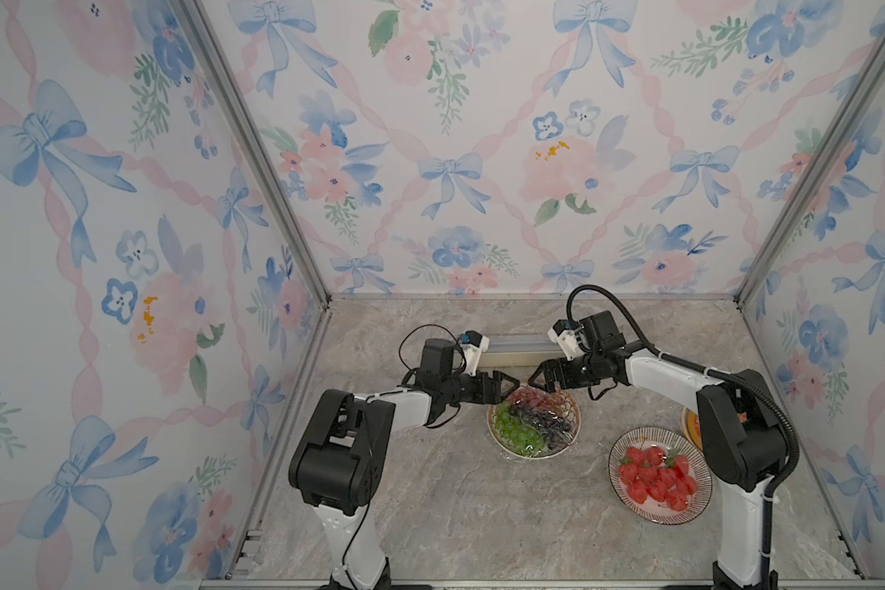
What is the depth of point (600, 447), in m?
0.952
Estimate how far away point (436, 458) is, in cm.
93.8
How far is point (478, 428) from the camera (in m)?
0.983
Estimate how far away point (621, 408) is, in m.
1.013
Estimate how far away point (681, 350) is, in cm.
112.5
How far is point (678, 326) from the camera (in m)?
1.176
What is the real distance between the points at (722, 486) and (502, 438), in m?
0.455
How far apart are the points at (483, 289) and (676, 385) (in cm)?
72.2
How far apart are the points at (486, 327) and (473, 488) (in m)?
0.435
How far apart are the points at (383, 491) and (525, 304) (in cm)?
60.8
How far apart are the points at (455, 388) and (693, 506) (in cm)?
51.1
